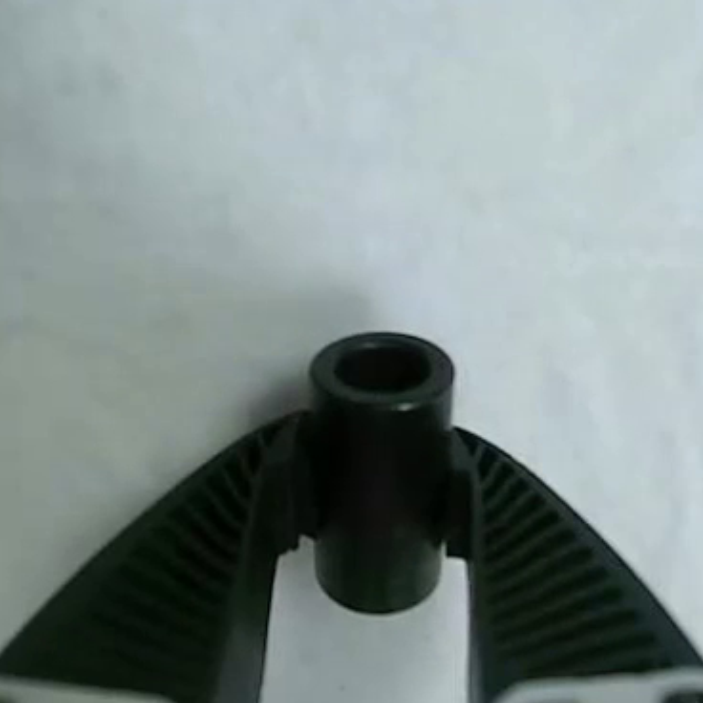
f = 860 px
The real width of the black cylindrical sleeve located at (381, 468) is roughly 1.8 centimetres.
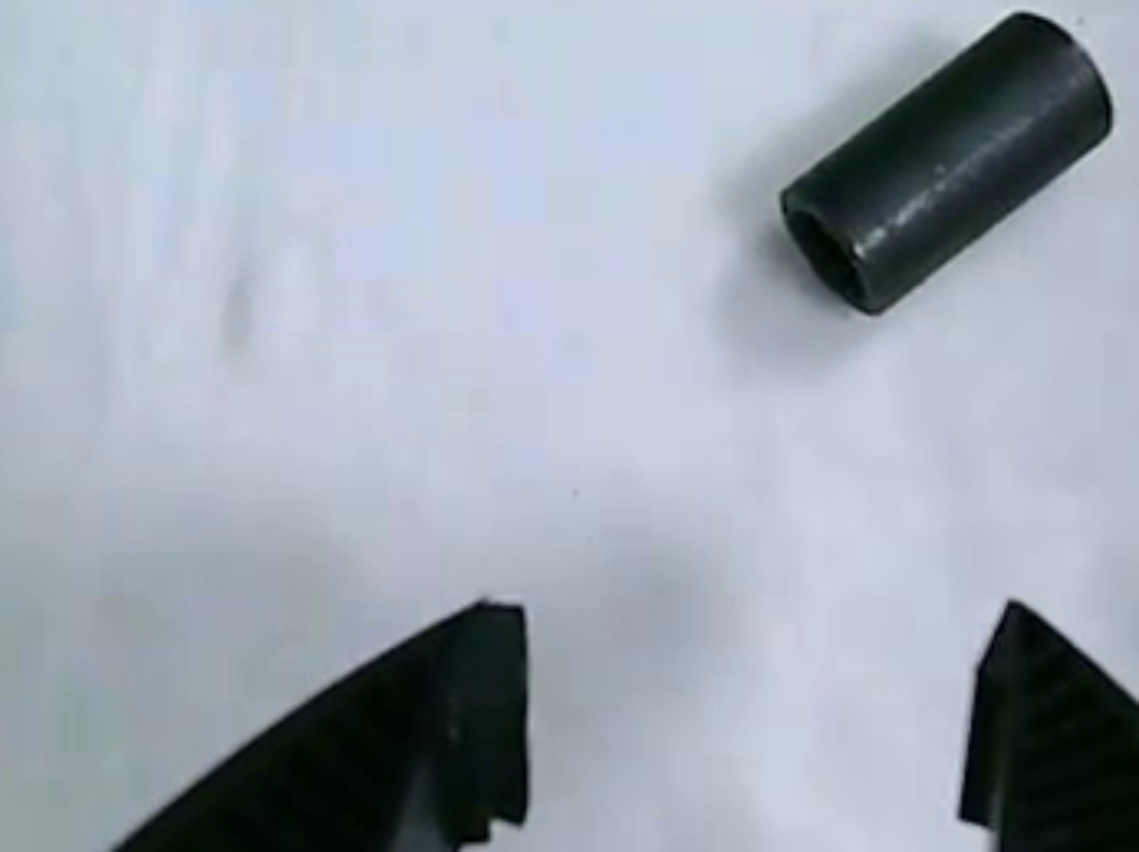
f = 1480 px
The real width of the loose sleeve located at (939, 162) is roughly 1.7 centimetres.
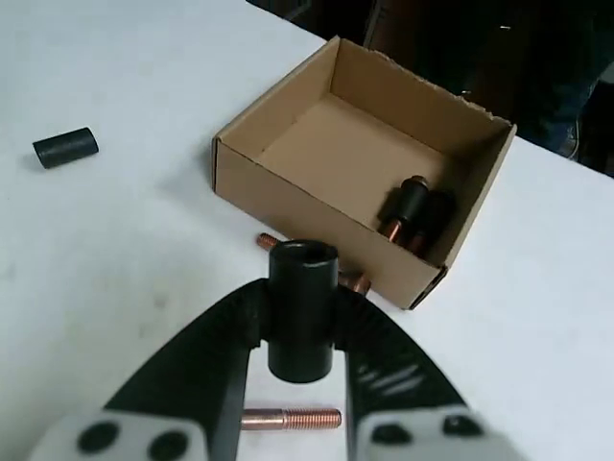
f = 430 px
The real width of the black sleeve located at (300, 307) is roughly 1.7 centimetres.
